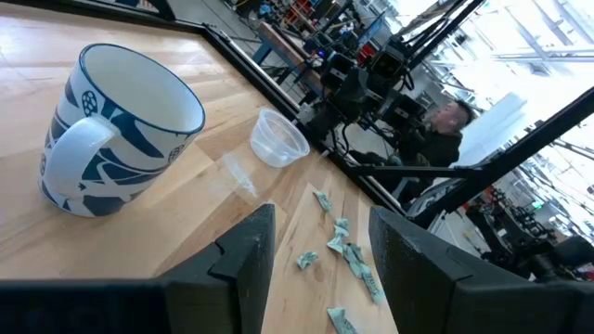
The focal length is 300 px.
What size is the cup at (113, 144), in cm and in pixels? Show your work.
Actual span ≈ 12.6 cm
Opposite edges: (79, 214), (155, 62)
Span in the image = √((155 - 79)² + (214 - 62)²) = 170 px
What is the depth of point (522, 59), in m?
4.157
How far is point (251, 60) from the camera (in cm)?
81.3
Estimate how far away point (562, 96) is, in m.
3.751
